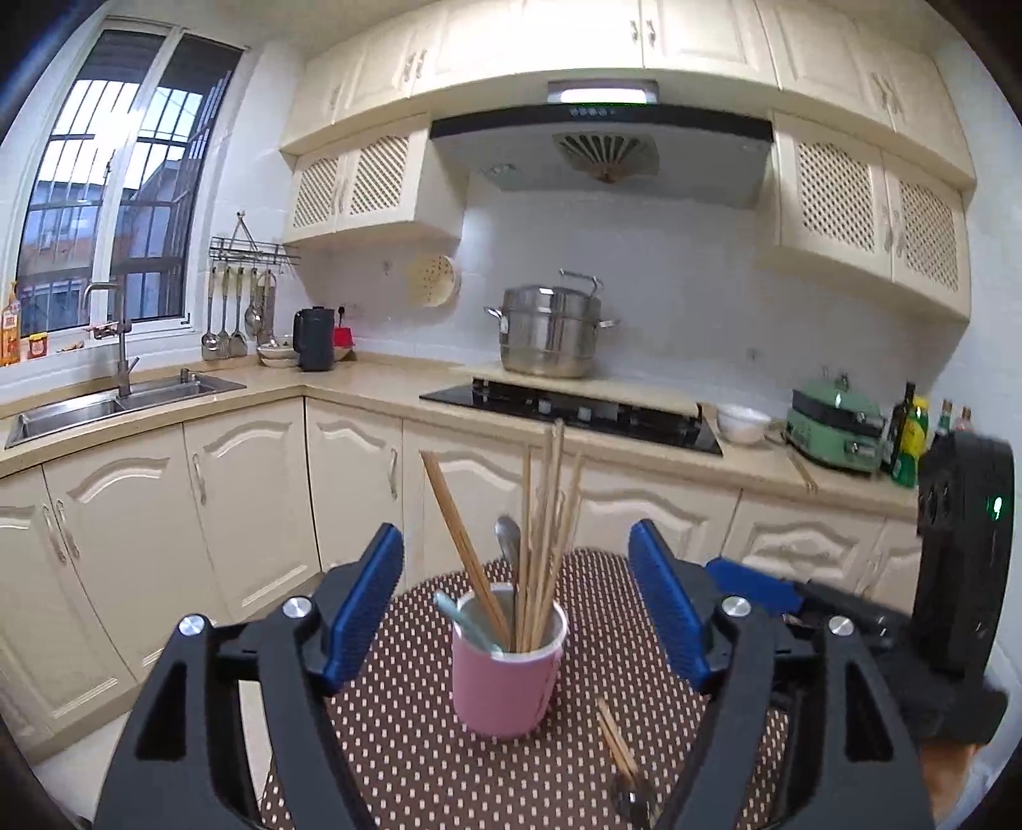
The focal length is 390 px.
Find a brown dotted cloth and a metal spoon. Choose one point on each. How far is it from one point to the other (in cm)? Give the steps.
Brown dotted cloth: pixel (409, 754), depth: about 21.5 cm
Metal spoon: pixel (510, 537), depth: about 30.1 cm
Gap in the image plane: about 18.1 cm
Depth gap = 30.1 - 21.5 = 8.6 cm
Straight-line distance = sqrt(gap in the image plane^2 + depth gap^2) = sqrt(18.1^2 + 8.6^2) = 20.0 cm
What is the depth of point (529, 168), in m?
1.100
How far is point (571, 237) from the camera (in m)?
1.273
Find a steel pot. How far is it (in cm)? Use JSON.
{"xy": [550, 332], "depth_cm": 100.8}
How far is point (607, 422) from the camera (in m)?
0.954
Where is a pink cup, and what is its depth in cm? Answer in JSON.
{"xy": [508, 680], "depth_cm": 22.1}
